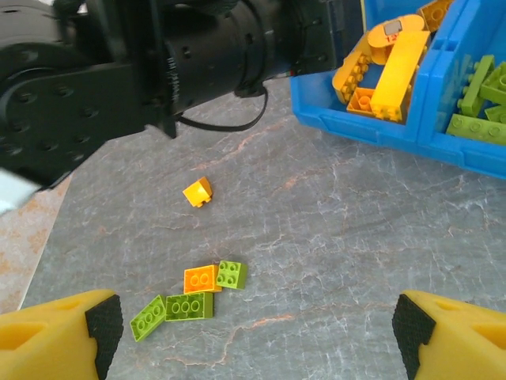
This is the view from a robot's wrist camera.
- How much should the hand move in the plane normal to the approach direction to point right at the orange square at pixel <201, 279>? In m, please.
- left by 0.073 m, down by 0.213 m
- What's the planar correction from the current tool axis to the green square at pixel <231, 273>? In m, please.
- left by 0.032 m, down by 0.196 m
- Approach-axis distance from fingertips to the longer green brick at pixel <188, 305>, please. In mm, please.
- ~223 mm
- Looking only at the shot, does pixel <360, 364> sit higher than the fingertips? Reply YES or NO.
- NO
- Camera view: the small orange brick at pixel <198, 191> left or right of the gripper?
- left
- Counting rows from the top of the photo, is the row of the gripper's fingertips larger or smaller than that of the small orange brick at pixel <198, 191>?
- larger
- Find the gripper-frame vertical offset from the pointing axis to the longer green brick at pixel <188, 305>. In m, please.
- down by 0.240 m
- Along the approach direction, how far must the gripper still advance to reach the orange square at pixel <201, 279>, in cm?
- ~24.3 cm
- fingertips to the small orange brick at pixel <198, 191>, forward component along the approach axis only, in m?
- ~0.345 m
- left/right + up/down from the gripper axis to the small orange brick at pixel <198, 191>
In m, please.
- left by 0.088 m, down by 0.136 m
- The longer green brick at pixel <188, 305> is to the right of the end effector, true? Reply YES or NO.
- NO
